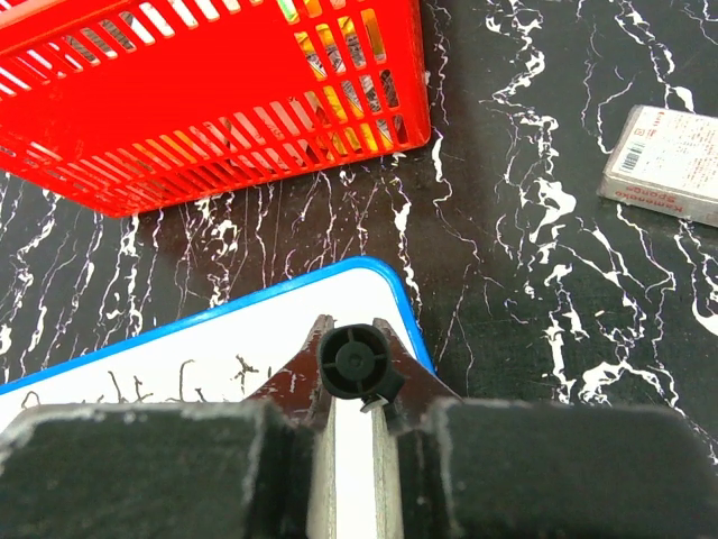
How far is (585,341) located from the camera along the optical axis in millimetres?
300

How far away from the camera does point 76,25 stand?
263 mm

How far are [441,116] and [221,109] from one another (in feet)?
0.663

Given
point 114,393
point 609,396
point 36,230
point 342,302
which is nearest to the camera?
point 342,302

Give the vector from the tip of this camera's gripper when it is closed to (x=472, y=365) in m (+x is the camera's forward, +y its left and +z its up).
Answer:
(0.169, -0.081, -0.047)

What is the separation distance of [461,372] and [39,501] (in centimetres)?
30.9

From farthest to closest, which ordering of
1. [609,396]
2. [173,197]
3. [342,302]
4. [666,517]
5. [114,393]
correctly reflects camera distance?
[173,197] > [609,396] > [114,393] > [342,302] > [666,517]

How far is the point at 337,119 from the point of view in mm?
357

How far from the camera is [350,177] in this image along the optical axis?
426 mm

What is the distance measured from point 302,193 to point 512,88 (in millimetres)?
222

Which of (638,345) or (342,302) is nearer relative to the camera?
(342,302)

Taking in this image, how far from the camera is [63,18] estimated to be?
0.843 ft

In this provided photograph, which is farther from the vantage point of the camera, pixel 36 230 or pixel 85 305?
pixel 36 230

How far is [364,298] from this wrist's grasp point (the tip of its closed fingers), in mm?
66

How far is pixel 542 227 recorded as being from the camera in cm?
34.2

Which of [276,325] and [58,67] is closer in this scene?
[276,325]

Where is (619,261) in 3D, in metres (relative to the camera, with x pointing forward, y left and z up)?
(0.312, -0.184, 0.010)

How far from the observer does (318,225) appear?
0.416 metres

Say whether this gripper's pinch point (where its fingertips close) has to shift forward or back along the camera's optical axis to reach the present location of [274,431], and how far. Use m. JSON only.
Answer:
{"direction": "back", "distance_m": 0.108}

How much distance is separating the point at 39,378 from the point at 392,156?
1.061ft

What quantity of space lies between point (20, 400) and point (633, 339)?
0.392 meters

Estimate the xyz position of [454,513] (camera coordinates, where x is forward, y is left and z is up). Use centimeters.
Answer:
(3.9, -0.8, -2.1)

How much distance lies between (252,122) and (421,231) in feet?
0.543

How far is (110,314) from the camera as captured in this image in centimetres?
46.1

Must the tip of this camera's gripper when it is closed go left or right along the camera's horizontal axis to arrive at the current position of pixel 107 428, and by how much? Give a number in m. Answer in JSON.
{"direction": "left", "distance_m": 0.018}

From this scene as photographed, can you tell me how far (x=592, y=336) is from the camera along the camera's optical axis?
299 mm

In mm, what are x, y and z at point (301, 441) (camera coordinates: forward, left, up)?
(48, 7, -19)
